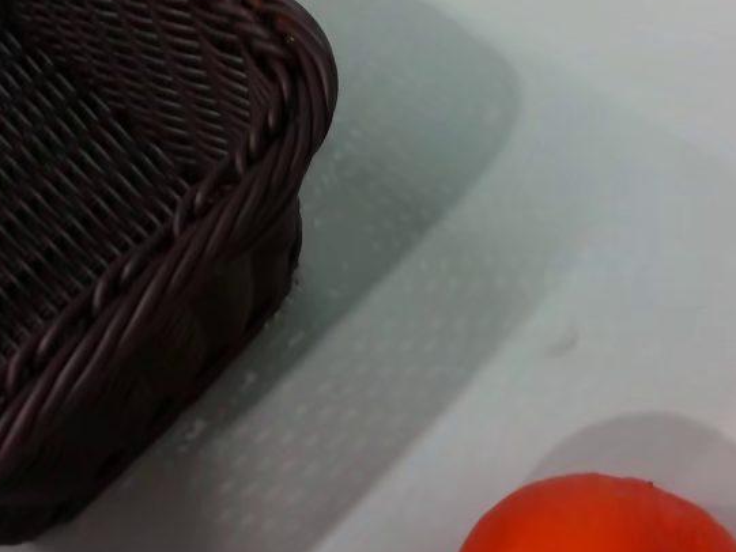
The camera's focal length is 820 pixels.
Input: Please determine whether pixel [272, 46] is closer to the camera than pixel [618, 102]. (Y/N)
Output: Y
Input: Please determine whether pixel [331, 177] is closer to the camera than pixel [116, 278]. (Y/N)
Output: N
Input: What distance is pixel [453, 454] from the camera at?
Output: Pixel [453, 454] sits about 305 millimeters away.
